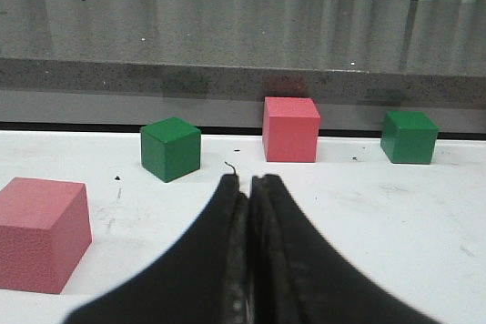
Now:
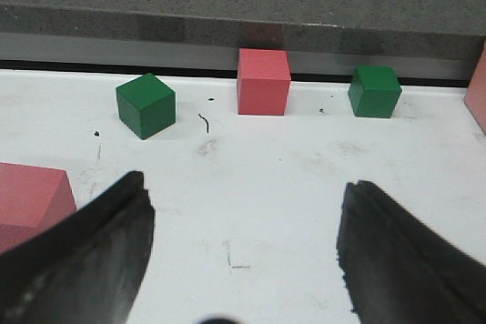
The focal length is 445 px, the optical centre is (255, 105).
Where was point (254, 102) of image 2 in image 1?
[283, 145]
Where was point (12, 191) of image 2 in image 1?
[25, 199]
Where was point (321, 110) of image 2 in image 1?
[354, 158]
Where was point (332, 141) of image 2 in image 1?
[371, 183]
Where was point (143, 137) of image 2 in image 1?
[166, 180]
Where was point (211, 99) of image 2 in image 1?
[237, 150]
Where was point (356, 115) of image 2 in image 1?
[392, 162]
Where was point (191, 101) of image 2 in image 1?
[216, 152]
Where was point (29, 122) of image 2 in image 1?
[47, 169]
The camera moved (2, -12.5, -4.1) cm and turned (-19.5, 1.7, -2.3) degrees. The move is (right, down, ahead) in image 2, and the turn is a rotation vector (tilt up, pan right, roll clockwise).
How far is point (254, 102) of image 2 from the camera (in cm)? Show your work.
Same point in image 1: (283, 145)
Lens distortion: small
Without the rotation = (283, 145) rotated by (19.5, -1.7, 2.3) degrees = (272, -8)
Disparity in y = -8 - 102 = -110 px
Pixels from centre = -8 - 105 = -113 px
Depth = (focal length * move down - pixels from centre * move ahead) / disparity = (445 * (-12.5) - (-113) * (-4.1)) / (-110) = (-5562.5 - 463.3) / (-110) = -6025.8 / (-110) = 54.8 cm
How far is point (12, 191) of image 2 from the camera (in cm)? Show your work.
Same point in image 1: (25, 199)
Lens distortion: small
Without the rotation = (25, 199) rotated by (19.5, -1.7, 2.3) degrees = (10, 36)
Disparity in y = 36 - 191 = -155 px
Pixels from centre = 36 - 105 = -69 px
Depth = (focal length * move down - pixels from centre * move ahead) / disparity = (445 * (-12.5) - (-69) * (-4.1)) / (-155) = (-5562.5 - 282.9) / (-155) = -5845.4 / (-155) = 37.7 cm
